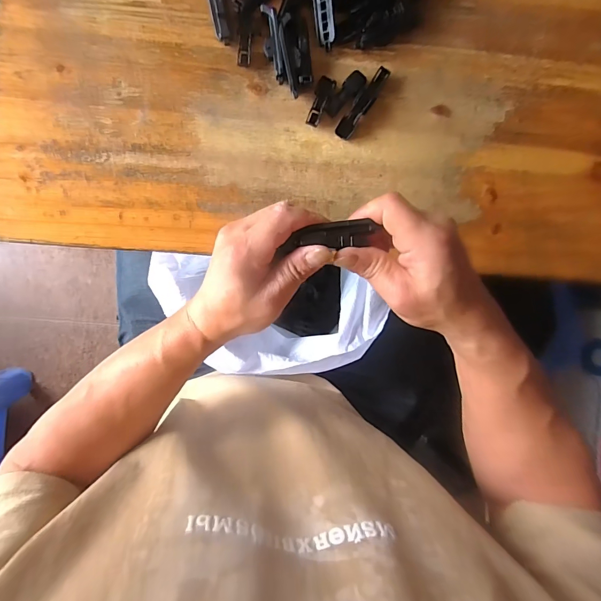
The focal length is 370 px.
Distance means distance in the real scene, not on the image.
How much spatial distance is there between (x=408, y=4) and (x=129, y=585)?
0.53 meters

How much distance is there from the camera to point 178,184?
352mm

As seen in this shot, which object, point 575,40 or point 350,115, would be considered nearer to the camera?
point 350,115

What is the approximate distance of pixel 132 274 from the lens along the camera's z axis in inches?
21.46

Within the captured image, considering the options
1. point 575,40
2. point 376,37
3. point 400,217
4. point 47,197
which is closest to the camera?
point 400,217

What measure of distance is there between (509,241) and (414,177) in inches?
4.82

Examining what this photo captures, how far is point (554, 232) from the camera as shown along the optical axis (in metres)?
0.41

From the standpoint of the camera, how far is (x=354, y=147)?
1.245 feet

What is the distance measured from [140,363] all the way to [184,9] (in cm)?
35.0

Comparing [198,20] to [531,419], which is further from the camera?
[198,20]

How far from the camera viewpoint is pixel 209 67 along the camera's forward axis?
0.35m

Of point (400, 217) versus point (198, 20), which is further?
point (198, 20)

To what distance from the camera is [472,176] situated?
1.323ft

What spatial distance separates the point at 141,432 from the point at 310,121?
338 millimetres

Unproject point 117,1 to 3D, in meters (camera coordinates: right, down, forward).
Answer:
(-0.184, -0.300, 0.338)

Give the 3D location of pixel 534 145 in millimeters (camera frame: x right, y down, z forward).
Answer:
(249, -168, 404)

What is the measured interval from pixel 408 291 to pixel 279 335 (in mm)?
334

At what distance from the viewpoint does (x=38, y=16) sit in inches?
13.00

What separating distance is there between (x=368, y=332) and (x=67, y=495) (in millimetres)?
347

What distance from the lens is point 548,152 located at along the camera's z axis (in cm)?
40.4

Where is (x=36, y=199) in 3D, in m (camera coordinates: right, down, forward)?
(-0.258, -0.099, 0.334)

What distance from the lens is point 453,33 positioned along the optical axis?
394 millimetres

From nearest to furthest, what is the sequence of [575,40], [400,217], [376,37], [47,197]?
[400,217] < [47,197] < [376,37] < [575,40]
